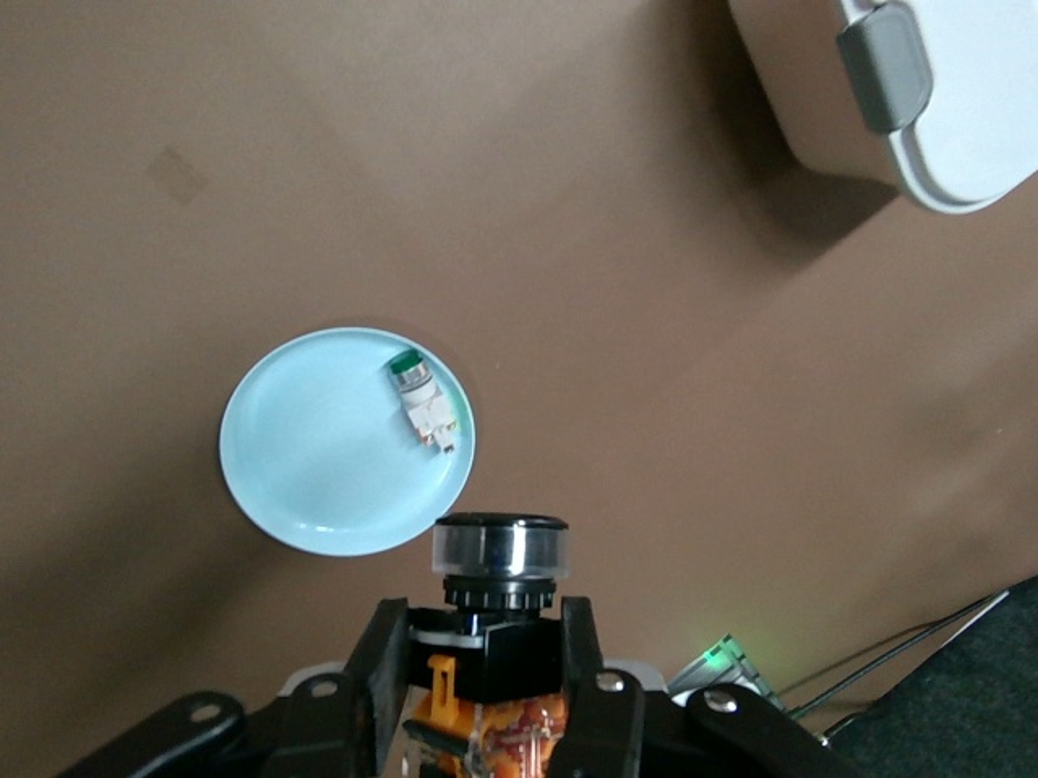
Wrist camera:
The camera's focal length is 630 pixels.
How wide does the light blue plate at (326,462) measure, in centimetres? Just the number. 18.4
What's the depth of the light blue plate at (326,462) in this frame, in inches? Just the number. 19.0
